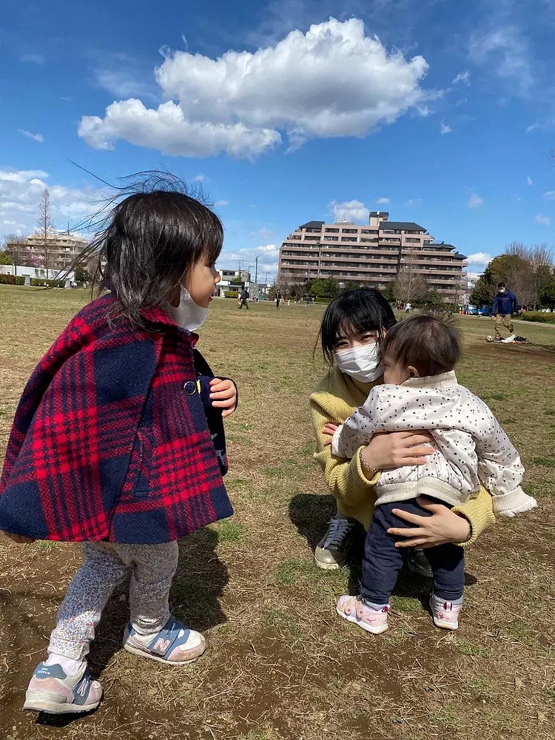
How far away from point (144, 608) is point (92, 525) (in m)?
0.48

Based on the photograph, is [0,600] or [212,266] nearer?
[212,266]

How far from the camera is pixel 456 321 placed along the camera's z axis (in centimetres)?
253

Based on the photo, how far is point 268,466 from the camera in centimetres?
387

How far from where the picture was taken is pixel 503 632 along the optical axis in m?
2.08

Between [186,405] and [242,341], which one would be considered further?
[242,341]

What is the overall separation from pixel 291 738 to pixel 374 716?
29cm

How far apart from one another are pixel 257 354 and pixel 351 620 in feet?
26.1

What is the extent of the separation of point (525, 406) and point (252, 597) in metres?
5.43

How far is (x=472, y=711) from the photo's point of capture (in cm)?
167

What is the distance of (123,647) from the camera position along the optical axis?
6.13ft

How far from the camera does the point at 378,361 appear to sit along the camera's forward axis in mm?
2271

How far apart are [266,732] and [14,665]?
2.96ft

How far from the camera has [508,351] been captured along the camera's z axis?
13531 millimetres

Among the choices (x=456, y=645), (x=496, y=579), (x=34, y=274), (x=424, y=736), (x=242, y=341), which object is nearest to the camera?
(x=424, y=736)

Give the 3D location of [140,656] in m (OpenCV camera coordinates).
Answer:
(-0.50, 1.04, 1.82)

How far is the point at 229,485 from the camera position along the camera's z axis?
341 centimetres

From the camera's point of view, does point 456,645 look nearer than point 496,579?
Yes

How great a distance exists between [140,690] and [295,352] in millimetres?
9278

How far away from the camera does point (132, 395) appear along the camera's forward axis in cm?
145

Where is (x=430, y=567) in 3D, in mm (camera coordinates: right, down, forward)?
(754, 977, 2490)

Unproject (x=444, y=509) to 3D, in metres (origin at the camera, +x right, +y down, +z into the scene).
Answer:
(0.65, 0.54, 1.95)

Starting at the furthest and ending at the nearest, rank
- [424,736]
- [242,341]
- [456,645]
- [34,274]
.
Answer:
[34,274] > [242,341] > [456,645] > [424,736]
